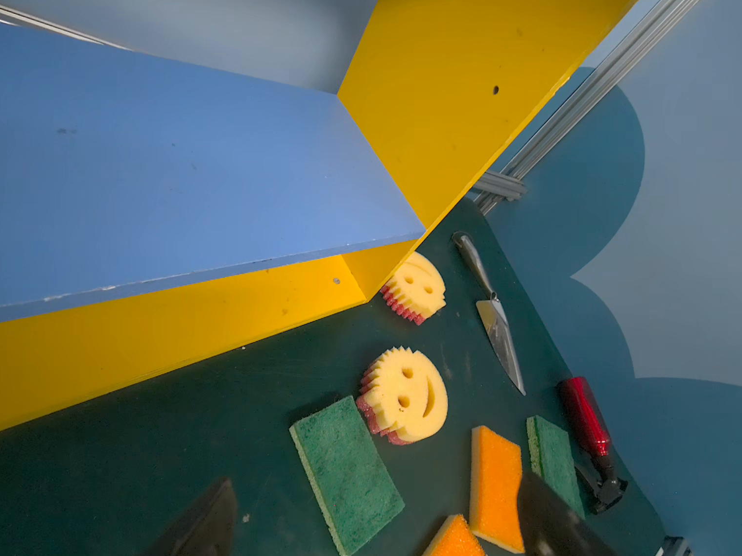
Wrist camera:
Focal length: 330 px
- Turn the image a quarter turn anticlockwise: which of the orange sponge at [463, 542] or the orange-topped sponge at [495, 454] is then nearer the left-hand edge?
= the orange-topped sponge
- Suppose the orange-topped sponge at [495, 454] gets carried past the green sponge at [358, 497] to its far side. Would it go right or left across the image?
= left
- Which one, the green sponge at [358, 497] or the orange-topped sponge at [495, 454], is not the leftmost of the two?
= the orange-topped sponge
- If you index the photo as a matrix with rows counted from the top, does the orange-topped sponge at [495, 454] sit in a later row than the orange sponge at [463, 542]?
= no
